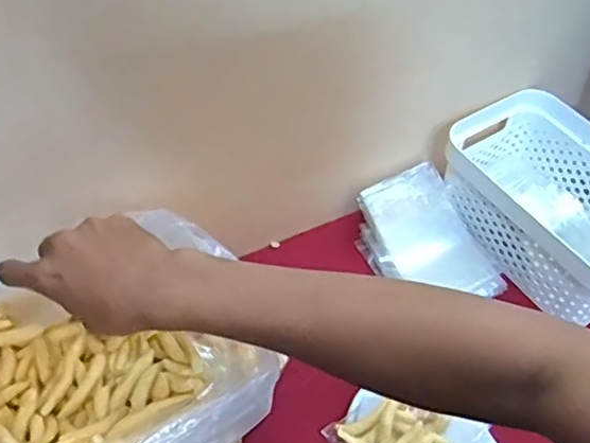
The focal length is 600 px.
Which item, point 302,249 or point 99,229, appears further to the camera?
point 302,249

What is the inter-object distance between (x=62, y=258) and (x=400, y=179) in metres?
0.404

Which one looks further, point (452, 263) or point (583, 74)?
point (583, 74)

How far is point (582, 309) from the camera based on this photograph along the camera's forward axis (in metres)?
0.621

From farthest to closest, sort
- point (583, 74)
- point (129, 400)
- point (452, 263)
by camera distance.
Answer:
1. point (583, 74)
2. point (452, 263)
3. point (129, 400)

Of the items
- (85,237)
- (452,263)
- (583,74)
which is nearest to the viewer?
(85,237)

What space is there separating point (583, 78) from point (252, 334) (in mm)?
629

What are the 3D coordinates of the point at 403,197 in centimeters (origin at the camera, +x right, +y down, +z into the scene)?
(12.5, -2.8, 68.5)

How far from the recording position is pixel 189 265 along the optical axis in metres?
0.399

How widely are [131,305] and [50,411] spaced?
150mm

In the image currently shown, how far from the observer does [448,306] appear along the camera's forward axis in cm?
34.6

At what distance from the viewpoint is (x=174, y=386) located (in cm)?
44.7

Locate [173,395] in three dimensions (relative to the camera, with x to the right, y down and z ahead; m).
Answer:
(-0.087, 0.125, 0.445)

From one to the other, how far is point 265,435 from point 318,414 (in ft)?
0.171

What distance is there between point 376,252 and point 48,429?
1.228 feet

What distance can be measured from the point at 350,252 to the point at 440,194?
0.126 m

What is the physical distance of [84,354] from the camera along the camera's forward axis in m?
0.510

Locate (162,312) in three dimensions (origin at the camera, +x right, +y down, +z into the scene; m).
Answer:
(-0.083, 0.057, 0.391)

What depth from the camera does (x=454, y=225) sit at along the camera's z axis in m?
0.698

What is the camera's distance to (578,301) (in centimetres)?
61.6

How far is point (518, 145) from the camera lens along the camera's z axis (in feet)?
2.542

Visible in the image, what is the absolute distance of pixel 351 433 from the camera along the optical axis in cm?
53.1

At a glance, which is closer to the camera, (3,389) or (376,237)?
(3,389)
